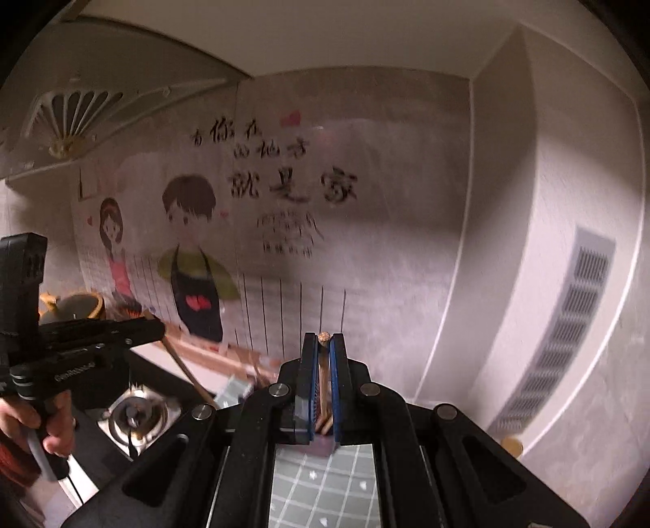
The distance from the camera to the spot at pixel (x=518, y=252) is 33 centimetres.
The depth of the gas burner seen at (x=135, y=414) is 39 centimetres.
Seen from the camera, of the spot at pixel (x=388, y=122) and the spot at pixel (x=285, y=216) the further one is the spot at pixel (x=285, y=216).
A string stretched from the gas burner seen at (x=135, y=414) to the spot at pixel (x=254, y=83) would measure 73 centimetres.
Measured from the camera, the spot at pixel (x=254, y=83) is 33 centimetres away.
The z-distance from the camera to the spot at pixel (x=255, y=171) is 40 centimetres.
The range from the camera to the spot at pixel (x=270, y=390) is 8 centimetres.
